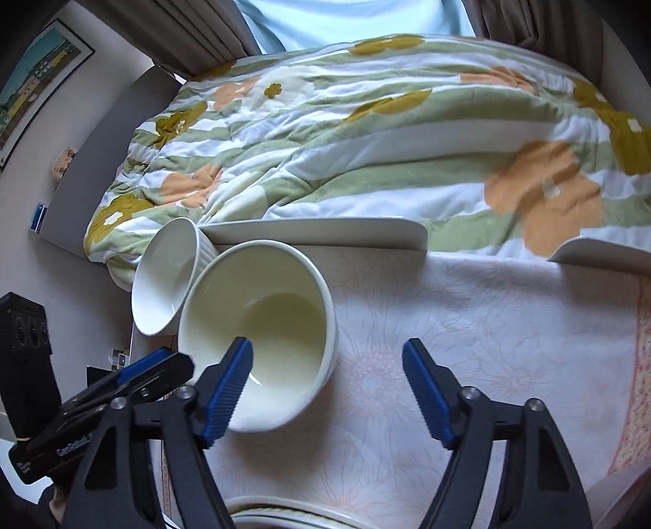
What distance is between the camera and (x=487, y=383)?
4.84 inches

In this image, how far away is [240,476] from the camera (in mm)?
150

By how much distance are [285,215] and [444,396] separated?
436mm

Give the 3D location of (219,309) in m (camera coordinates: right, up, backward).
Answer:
(-0.076, -0.023, -0.167)

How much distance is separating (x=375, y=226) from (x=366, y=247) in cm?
2.4

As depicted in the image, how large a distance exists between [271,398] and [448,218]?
1.167ft

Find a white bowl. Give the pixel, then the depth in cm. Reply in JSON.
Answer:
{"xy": [167, 277], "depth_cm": 22.8}

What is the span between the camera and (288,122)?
1.845ft

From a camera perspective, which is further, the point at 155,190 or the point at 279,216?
the point at 155,190

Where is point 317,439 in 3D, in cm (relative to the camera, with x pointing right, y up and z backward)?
(-0.6, -11.5, -15.0)

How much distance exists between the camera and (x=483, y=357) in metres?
0.129

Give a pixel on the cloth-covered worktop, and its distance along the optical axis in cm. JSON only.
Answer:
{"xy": [488, 326], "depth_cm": 13.3}

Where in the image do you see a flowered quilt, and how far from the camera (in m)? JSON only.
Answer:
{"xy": [366, 122], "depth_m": 0.387}

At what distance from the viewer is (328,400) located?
0.158 m

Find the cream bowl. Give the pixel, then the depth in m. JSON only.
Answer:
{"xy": [261, 338], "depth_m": 0.182}

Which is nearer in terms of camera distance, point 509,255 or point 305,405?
point 305,405

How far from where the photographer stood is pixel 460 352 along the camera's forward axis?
0.136 metres

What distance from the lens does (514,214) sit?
299 mm

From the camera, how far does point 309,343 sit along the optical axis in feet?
0.561

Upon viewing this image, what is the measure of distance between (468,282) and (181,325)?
0.196m

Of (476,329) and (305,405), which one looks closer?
(305,405)
